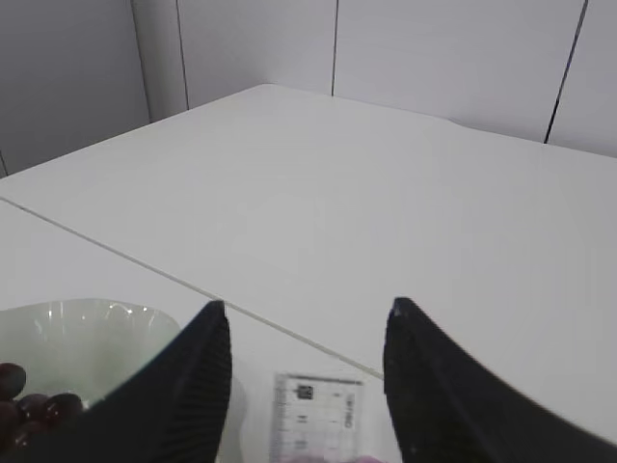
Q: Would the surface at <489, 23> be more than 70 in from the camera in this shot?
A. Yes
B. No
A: B.
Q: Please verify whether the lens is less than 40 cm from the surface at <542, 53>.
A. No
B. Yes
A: A.
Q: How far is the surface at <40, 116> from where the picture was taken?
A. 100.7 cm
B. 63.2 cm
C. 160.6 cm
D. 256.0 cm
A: A.
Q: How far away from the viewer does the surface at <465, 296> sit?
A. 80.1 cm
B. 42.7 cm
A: B.
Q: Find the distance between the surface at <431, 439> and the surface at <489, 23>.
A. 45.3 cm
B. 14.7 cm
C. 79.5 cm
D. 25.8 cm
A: C.
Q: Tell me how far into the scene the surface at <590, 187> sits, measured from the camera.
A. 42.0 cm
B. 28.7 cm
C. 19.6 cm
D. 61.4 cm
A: D.
